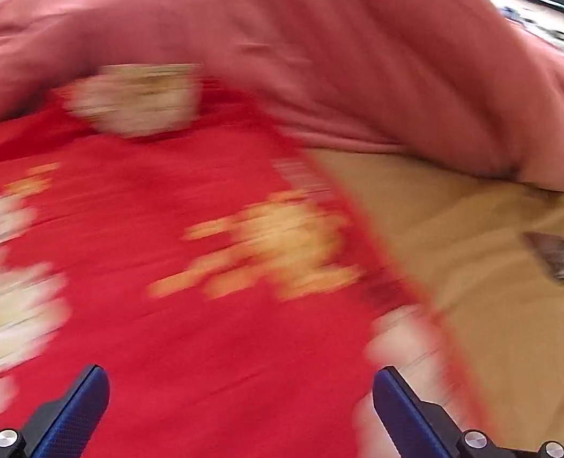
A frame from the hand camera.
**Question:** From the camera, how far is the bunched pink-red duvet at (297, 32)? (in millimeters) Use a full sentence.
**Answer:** Looking through the camera, the bunched pink-red duvet at (297, 32) is about 325 millimetres away.

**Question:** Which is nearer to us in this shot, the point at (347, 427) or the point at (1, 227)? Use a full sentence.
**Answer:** For the point at (347, 427) versus the point at (1, 227), closer to the camera is the point at (347, 427).

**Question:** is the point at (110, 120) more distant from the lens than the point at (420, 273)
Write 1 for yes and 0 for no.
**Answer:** 1

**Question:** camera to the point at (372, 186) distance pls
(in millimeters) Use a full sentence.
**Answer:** The point at (372, 186) sits 293 millimetres from the camera.

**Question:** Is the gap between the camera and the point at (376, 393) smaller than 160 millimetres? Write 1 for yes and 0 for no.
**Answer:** 1

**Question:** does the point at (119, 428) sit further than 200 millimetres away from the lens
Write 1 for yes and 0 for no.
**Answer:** 0

